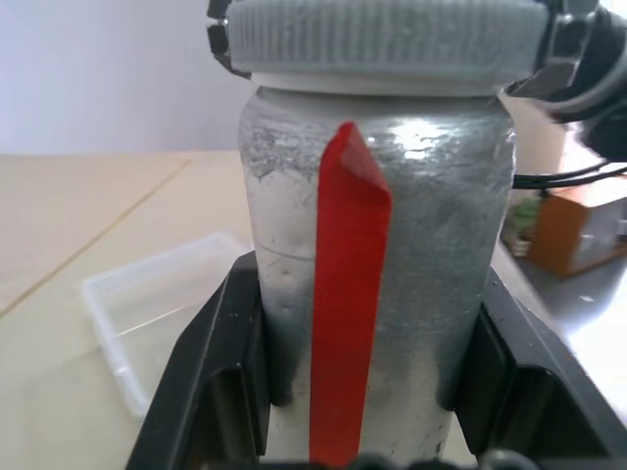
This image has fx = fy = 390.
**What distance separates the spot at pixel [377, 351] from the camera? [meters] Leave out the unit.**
0.063

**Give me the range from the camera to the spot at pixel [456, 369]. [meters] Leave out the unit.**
0.070

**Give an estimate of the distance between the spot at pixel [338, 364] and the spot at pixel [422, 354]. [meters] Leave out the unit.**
0.014

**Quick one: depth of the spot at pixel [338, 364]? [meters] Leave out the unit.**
0.062

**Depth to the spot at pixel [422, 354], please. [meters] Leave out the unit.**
0.064

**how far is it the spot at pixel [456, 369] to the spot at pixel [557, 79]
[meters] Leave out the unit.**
0.052

